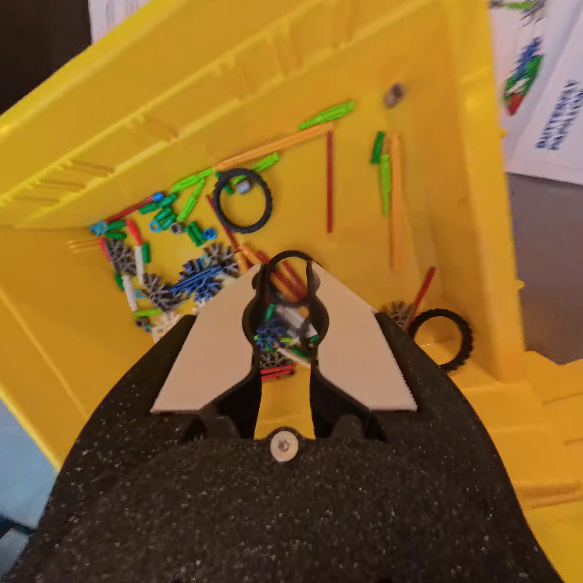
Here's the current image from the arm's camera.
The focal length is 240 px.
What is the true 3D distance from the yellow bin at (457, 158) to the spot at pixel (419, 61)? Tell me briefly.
Just about 57 mm.
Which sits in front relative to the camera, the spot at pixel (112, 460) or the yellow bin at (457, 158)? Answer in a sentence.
The spot at pixel (112, 460) is nearer.
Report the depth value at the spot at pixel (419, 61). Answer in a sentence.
I'd say 128 mm.
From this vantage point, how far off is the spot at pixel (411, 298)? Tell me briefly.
Approximately 187 mm.
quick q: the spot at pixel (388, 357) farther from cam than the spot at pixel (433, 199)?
No.
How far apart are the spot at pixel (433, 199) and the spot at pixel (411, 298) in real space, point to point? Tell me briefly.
About 71 mm, straight-line.
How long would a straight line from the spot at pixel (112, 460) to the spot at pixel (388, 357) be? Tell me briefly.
approx 75 mm
